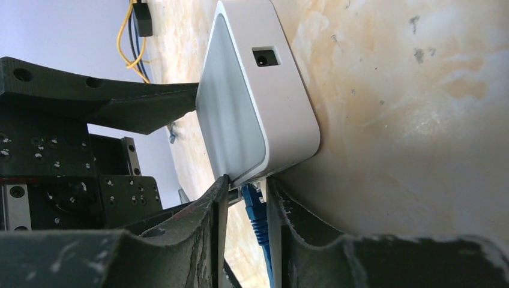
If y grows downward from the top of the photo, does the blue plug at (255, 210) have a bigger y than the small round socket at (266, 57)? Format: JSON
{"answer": "yes"}
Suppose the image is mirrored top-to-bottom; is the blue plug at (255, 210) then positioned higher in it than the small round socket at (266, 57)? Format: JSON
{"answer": "yes"}
